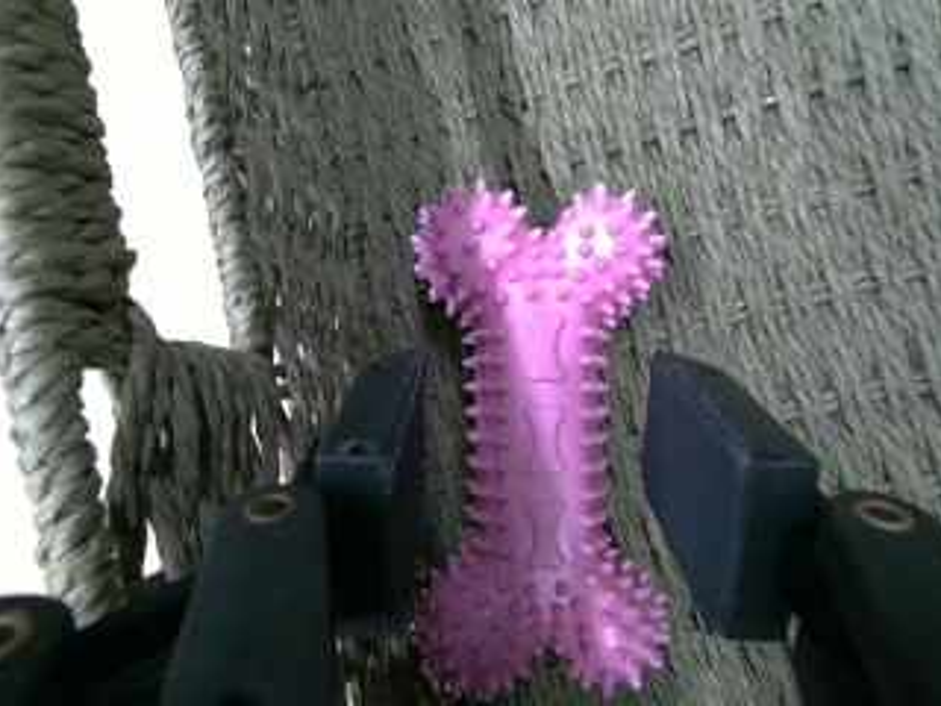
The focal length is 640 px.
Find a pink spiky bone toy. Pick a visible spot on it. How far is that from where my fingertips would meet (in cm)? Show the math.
Where the fingertips would meet: pixel (523, 390), depth ≈ 11.2 cm
Pink spiky bone toy: pixel (536, 589), depth ≈ 12.7 cm
Ahead = object depth - fingertip depth = 12.7 - 11.2 = 1.5 cm
Right of the fingertips ≈ 0.4 cm
Down from the fingertips ≈ 4.1 cm
Straight-line distance = √(ahead² + right² + down²) = √(1.5² + 0.4² + 4.1²) = 4.4 cm
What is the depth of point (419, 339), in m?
0.175
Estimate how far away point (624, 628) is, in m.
0.127
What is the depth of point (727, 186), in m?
0.165
